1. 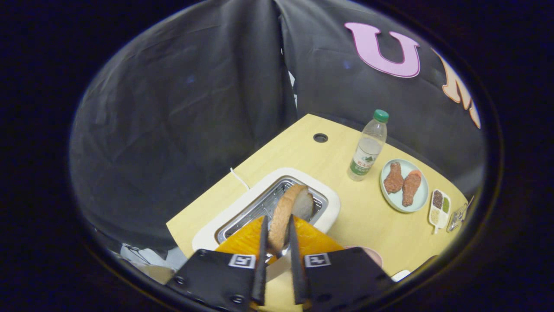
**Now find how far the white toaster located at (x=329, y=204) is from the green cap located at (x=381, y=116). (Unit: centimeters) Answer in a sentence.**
My estimate is 21.6 cm.

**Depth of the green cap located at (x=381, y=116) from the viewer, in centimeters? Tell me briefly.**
Around 21.2 cm.

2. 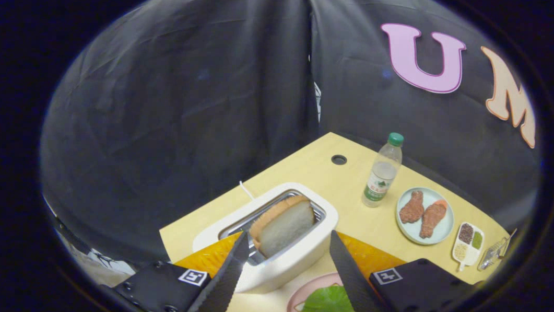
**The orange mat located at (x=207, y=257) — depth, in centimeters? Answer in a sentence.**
It's about 8.7 cm away.

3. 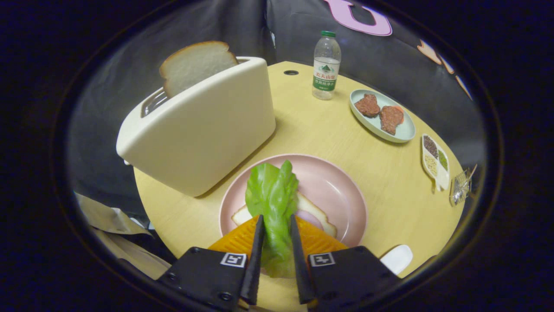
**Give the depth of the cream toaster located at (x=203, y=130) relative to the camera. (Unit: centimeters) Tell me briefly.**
13.6 cm, roughly.

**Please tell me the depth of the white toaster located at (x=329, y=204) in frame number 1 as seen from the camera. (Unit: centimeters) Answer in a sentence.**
It's 16.4 cm away.

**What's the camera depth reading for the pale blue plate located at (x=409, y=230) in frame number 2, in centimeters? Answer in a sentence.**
I'd say 29.2 cm.

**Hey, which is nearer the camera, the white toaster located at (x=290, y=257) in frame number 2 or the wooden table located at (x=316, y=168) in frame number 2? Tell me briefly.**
The white toaster, I think.

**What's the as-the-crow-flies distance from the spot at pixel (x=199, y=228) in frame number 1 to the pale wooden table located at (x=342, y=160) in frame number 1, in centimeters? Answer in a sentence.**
The distance is about 49.1 cm.

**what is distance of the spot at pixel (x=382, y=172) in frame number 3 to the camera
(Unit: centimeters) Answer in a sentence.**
The depth is 22.4 cm.

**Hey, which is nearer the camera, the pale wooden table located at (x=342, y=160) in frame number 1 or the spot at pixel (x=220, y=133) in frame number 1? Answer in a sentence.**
That would be the pale wooden table located at (x=342, y=160) in frame number 1.

